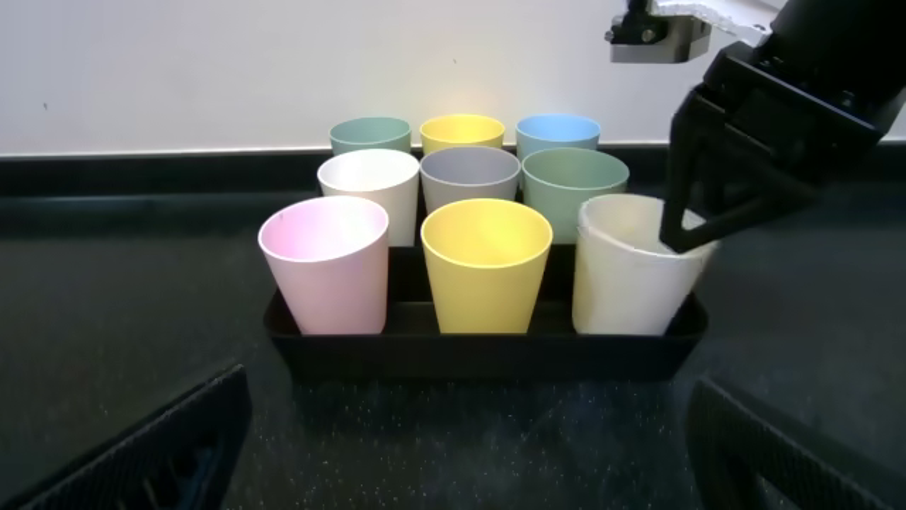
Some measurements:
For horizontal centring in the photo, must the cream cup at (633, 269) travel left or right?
Left
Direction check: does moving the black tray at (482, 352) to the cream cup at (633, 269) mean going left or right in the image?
Right
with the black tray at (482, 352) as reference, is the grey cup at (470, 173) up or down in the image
Up
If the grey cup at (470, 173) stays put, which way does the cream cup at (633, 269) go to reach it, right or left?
Left
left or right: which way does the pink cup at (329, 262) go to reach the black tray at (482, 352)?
Right
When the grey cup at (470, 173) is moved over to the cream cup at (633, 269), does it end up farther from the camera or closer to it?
Closer
